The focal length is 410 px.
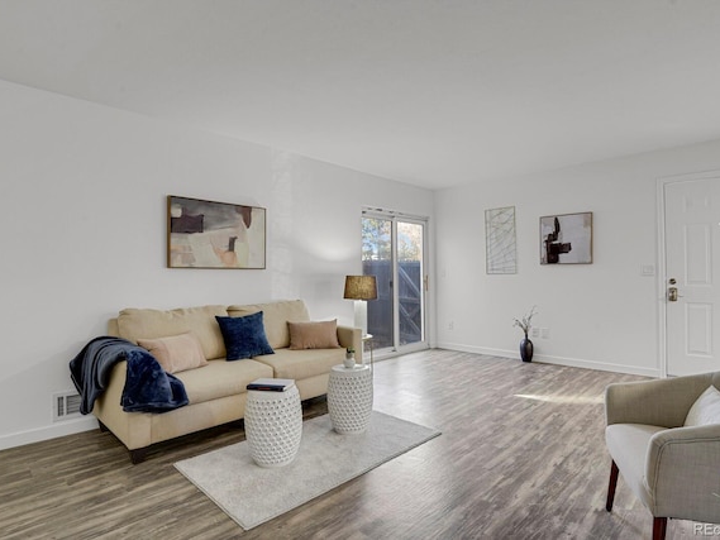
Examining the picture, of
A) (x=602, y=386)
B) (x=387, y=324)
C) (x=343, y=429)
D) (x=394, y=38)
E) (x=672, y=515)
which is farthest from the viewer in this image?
(x=387, y=324)

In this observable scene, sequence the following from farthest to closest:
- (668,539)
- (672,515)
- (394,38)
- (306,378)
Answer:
(306,378) > (394,38) > (668,539) > (672,515)

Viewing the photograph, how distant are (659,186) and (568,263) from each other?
1257 mm

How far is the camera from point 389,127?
12.1 ft

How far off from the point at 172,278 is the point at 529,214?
14.3ft

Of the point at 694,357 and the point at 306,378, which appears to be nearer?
the point at 306,378

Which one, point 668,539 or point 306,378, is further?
point 306,378

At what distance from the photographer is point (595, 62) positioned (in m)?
2.54

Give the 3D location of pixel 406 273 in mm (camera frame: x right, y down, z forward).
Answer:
(693, 55, 6027)

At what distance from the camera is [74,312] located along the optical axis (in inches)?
122

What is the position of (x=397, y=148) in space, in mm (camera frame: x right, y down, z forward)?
(401, -1276, 4295)

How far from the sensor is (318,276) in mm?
4768

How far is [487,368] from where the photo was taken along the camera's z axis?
195 inches

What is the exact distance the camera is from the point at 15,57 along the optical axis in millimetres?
2557

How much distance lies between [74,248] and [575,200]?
5.18 meters

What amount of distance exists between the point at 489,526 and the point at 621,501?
76 centimetres

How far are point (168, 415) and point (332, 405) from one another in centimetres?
106

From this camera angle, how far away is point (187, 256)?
145 inches

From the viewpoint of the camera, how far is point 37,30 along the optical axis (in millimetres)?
2272

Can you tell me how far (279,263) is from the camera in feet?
14.4

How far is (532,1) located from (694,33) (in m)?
1.05

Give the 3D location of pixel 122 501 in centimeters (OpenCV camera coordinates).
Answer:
(-122, 119, 214)

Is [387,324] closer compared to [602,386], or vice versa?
[602,386]
